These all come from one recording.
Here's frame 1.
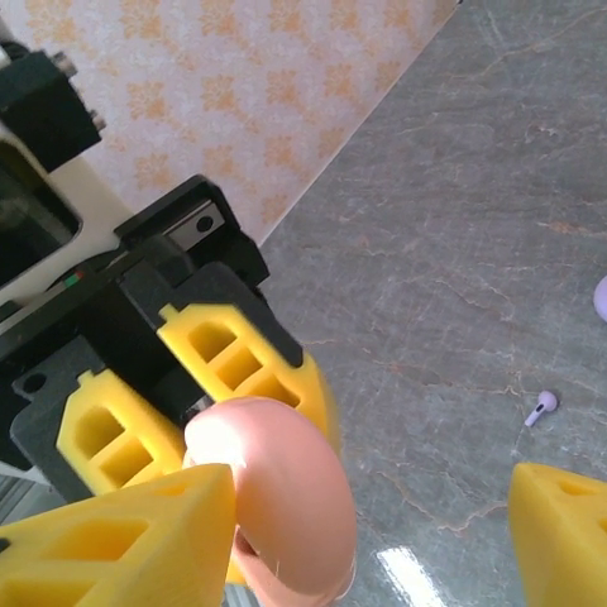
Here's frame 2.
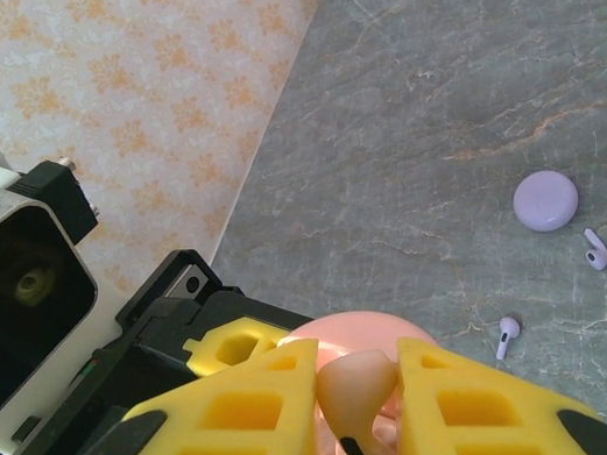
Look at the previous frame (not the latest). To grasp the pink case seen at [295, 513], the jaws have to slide left.
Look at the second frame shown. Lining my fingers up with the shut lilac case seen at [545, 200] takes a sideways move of 14.5 cm right.
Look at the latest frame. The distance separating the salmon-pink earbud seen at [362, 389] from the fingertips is 1.1 cm.
